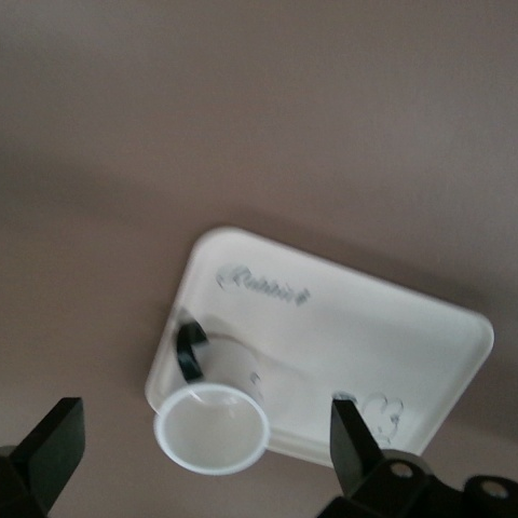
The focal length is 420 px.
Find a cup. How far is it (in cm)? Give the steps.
Location: (204, 445)
Opposite edges: (200, 473), (234, 340)
Apparent size = √((234 - 200)² + (473 - 340)²) = 137 px
Physical size ≈ 12.3 cm
Distance = focal length · physical size / apparent size = 420 · 12.3 / 137 = 37.7 cm
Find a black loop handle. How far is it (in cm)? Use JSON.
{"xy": [190, 335], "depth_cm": 36.3}
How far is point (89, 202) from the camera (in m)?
0.370
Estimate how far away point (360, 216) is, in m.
0.373
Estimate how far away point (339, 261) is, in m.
0.388
